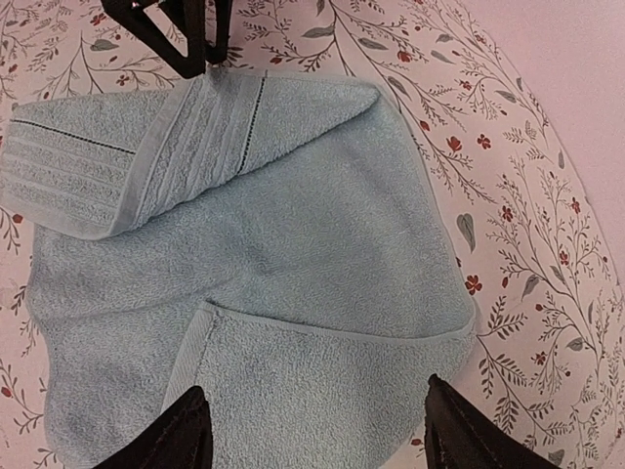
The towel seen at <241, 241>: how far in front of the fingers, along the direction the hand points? 0.129 m.
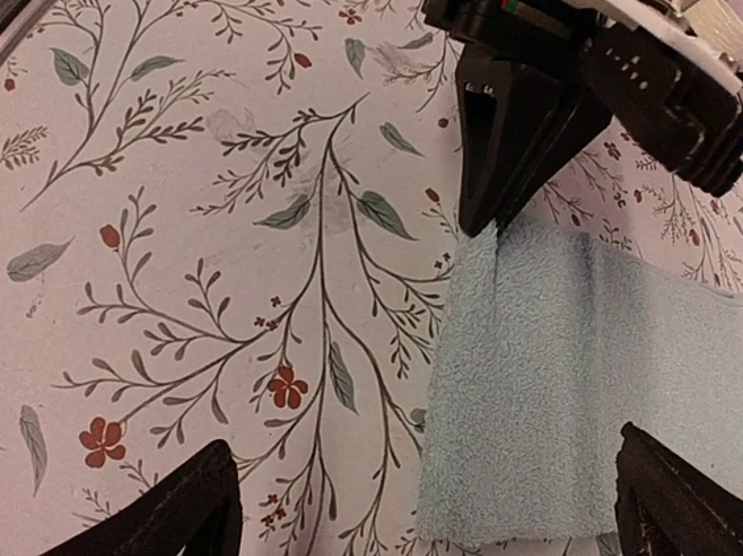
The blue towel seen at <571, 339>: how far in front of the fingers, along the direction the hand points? 0.109 m.
